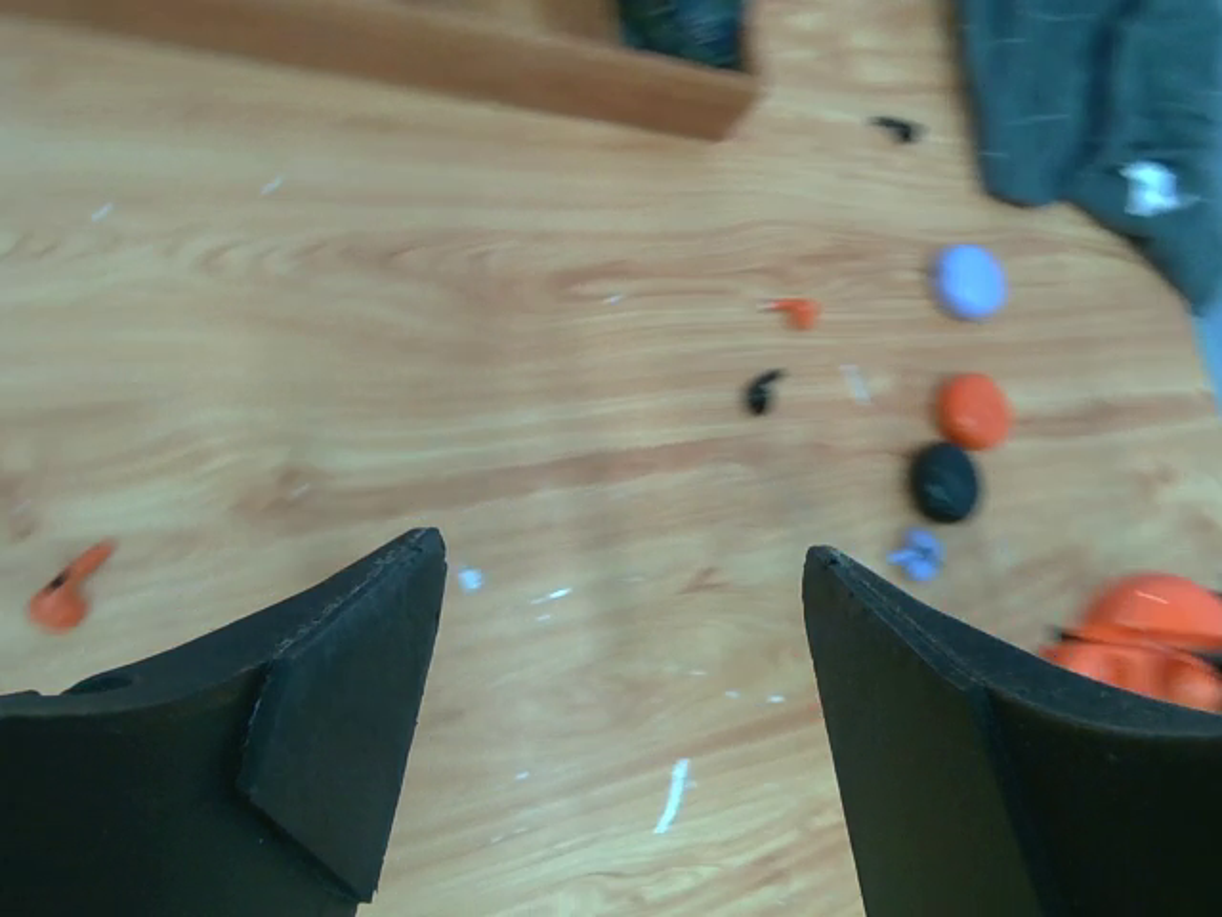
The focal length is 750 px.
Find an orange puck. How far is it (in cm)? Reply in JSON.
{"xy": [974, 409], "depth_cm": 44.9}
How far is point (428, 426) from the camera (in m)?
0.331
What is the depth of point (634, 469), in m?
0.368
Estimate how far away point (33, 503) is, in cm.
26.5
